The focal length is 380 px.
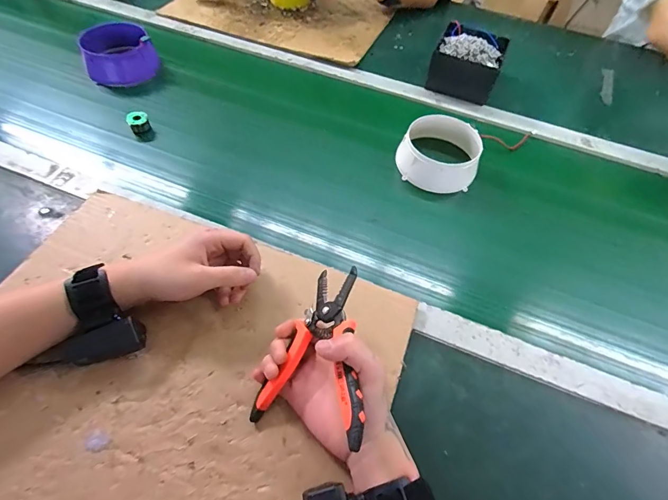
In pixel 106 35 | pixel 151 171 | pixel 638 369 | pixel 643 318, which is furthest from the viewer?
pixel 106 35

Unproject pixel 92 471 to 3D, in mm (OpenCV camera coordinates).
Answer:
(-213, 196, 339)

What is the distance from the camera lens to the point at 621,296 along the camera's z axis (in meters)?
0.51

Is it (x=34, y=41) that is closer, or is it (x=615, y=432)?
(x=615, y=432)

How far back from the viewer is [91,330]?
1.239 feet

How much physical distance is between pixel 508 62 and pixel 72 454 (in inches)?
38.93

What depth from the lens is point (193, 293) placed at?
394 millimetres

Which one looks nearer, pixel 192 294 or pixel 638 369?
pixel 192 294

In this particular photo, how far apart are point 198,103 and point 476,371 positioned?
1.951ft

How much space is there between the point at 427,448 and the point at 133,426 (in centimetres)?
28.2

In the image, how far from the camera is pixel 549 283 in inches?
20.21

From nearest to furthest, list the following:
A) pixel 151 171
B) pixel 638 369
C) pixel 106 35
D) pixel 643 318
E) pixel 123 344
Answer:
pixel 123 344 → pixel 638 369 → pixel 643 318 → pixel 151 171 → pixel 106 35

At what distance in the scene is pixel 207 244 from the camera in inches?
16.10

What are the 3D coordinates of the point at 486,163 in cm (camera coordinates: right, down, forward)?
(25.0, -14.2, 62.7)

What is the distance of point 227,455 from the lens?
354mm

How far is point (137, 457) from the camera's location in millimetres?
349

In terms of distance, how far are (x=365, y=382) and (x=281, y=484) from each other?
0.426 feet

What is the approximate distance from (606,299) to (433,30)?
705mm

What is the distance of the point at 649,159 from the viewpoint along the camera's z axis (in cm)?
65.0

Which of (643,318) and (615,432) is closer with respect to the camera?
(615,432)

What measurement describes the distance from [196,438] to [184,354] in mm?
84

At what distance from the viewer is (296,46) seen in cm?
77.9

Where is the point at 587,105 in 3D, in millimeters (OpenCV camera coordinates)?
(549, -314, 831)
